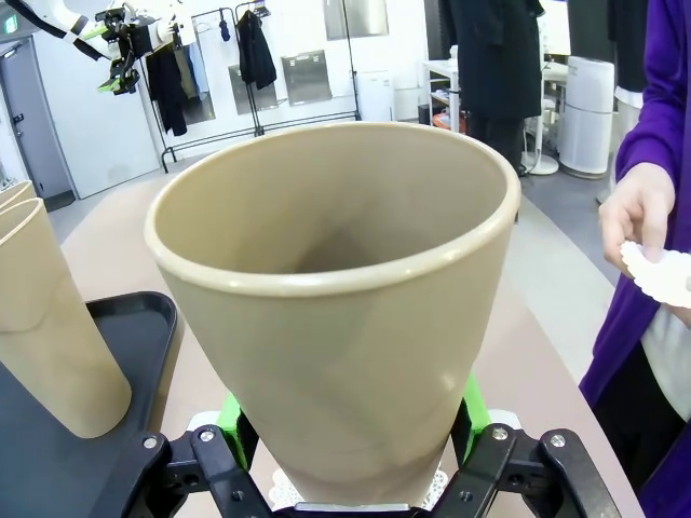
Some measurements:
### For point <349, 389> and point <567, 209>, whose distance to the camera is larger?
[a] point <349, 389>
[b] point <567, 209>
b

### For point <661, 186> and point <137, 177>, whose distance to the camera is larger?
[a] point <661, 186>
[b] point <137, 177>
b

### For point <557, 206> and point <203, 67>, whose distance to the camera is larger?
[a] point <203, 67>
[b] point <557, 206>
a

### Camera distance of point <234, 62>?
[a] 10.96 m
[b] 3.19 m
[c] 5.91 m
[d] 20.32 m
b

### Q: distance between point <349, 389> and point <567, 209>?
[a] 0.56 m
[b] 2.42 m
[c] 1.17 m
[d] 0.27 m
b

